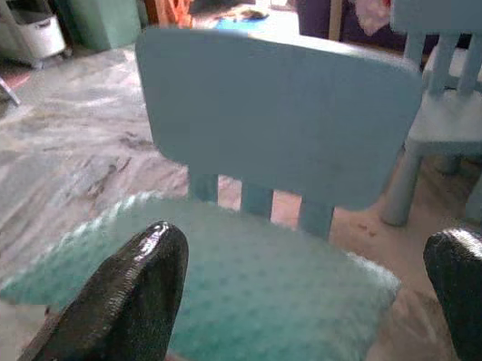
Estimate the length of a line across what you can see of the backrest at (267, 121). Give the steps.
Real size ≈ 35.9 cm
Edges: (144, 88), (396, 157)
Size in pixels = √((396 − 144)² + (157 − 88)²) = 261 px
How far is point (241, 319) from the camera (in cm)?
35.1
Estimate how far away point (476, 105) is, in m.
1.12
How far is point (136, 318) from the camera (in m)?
0.07
